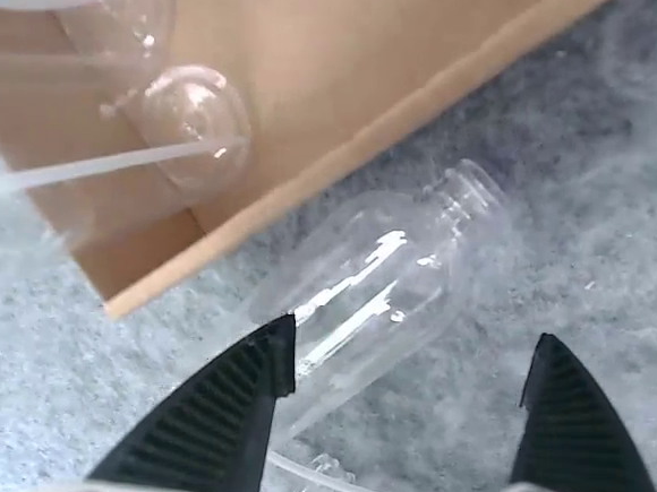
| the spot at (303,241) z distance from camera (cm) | 18 |
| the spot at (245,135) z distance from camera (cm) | 17 |
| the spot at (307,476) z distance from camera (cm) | 20 |
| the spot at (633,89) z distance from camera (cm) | 13 |
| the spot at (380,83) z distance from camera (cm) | 15 |
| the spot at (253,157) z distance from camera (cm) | 17 |
